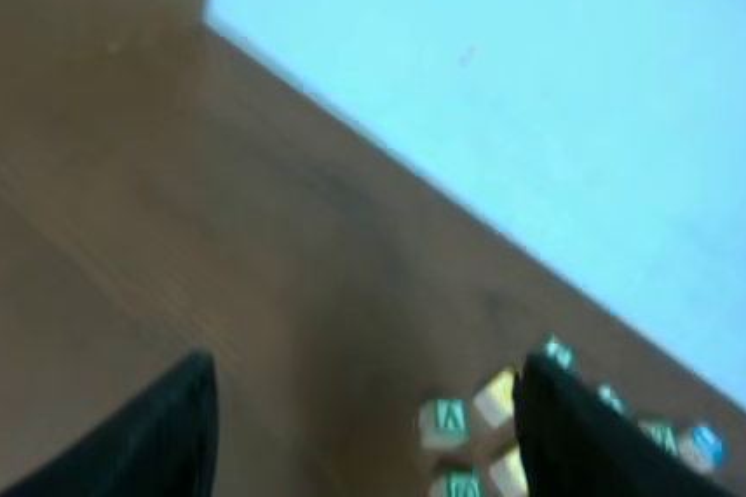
> How far is the block at (441, 419) from me, looking through this camera (inches)? A rough figure will do.
18in
> Could a parallel gripper set to 4in close around the block at (441, 419)?
Yep
